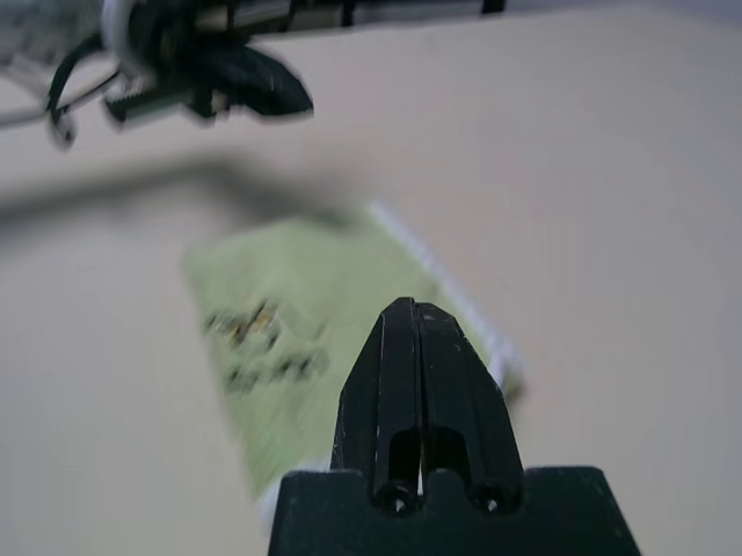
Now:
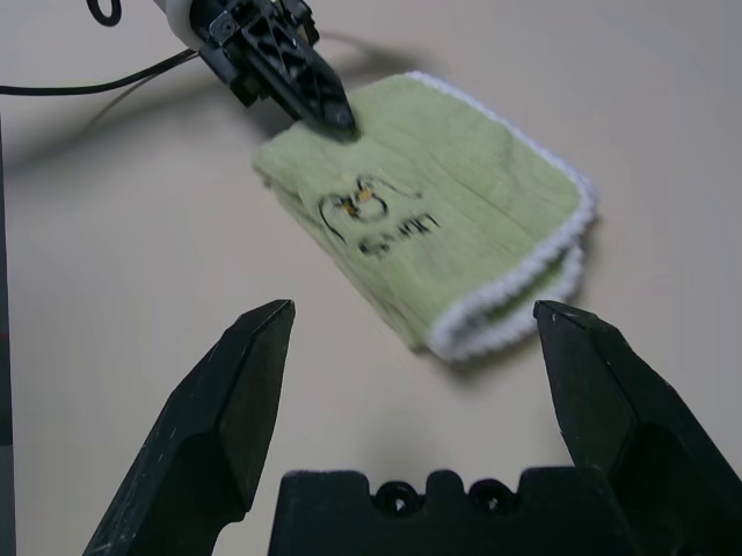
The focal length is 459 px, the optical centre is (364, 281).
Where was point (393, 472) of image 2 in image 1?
out of view
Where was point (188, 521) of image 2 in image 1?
on the gripper
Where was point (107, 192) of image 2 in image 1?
out of view
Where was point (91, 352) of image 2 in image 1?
out of view
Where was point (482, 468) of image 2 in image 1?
out of view
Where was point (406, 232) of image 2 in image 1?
moved
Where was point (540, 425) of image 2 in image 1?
out of view
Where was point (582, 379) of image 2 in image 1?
on the gripper
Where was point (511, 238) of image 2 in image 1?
hidden
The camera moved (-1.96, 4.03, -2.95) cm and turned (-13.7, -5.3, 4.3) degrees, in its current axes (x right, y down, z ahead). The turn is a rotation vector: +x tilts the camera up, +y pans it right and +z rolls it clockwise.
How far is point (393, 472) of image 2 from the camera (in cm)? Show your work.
In image 1: out of view, so can't triangulate
Depth ≈ 19.9 cm
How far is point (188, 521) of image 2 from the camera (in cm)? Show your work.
In image 1: it moves with the camera, so can't triangulate
Depth ≈ 7.3 cm
